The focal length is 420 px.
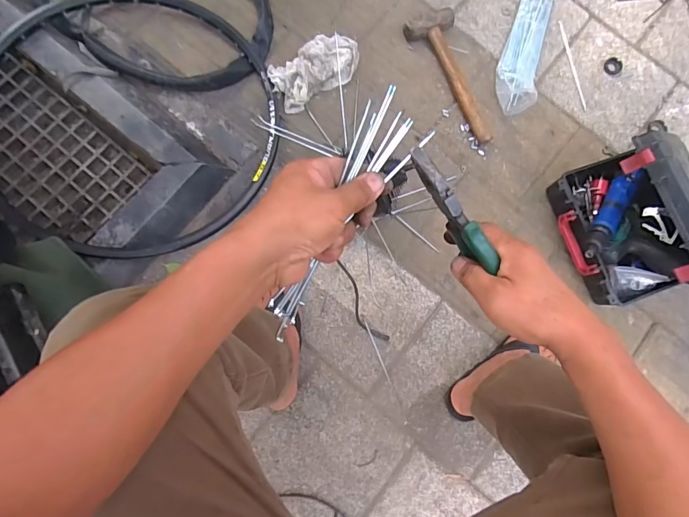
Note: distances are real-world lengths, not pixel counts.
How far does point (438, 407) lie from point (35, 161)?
3.217 ft

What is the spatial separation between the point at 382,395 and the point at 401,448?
0.106m

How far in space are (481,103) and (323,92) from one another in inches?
13.57

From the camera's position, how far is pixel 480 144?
2.881 feet

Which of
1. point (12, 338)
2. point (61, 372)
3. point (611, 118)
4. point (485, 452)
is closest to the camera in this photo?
point (61, 372)

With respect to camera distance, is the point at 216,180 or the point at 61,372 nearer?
the point at 61,372

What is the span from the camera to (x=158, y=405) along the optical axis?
0.300 meters

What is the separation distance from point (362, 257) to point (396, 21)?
52.9 centimetres

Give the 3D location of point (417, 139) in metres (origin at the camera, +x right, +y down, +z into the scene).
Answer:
(0.161, -0.260, 0.901)

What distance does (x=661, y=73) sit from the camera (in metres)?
0.909

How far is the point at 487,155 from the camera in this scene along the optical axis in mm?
879

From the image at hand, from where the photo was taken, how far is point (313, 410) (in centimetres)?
80.7

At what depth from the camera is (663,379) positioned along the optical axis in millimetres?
829

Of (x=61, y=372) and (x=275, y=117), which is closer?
(x=61, y=372)

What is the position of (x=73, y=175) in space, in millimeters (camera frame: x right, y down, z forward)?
(-570, -175, 898)

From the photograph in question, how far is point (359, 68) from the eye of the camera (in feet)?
2.945

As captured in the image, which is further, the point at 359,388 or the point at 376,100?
the point at 376,100

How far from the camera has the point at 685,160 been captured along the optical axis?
0.726 meters

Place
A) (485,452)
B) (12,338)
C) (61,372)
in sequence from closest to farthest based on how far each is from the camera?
(61,372) < (12,338) < (485,452)

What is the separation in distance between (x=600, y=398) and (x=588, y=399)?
0.44 inches

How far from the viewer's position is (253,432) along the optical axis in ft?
2.639

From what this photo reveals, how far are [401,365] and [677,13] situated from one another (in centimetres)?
101.5

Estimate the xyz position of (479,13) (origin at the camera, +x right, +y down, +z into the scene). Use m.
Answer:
(0.305, -0.552, 0.919)
